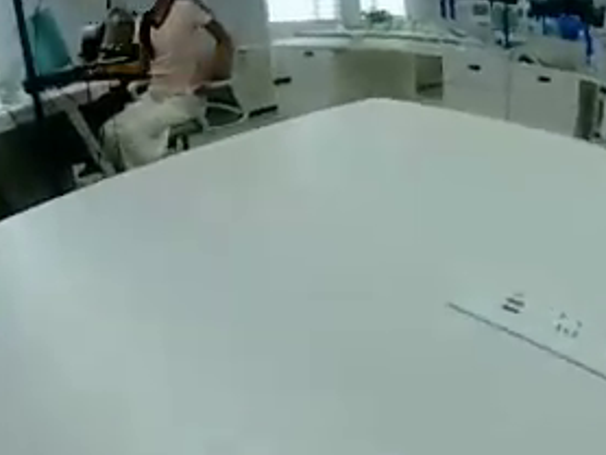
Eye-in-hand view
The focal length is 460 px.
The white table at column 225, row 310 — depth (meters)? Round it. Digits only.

0.29

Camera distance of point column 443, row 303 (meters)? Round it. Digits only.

0.29

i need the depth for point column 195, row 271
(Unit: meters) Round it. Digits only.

0.34

